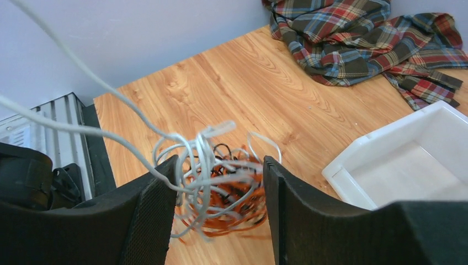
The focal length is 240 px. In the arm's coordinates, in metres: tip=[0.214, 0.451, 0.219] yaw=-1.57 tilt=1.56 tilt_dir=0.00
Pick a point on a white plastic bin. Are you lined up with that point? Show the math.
White plastic bin: at (398, 166)
Spot straight below the gripper: (242, 246)
Gap right in the picture ≈ 0.232 m
Gap up in the picture ≈ 0.101 m
Picture right, in the arm's axes = (cos(yaw), sin(yaw)) = (cos(-1.57), sin(-1.57)) = (0.001, -1.000)
Picture up, in the arm's axes = (-sin(yaw), cos(yaw)) = (1.000, 0.001)
Move = gap right × picture right + gap up × picture up = 0.232 × (0.001, -1.000) + 0.101 × (1.000, 0.001) = (0.101, -0.232) m
New position = tip + move = (0.214, 0.451) + (0.101, -0.232) = (0.315, 0.219) m
Length of the move = √(0.101² + (-0.232)²) = 0.253 m
Lined up (within 0.02 m)? 0.253 ≥ 0.02, so no
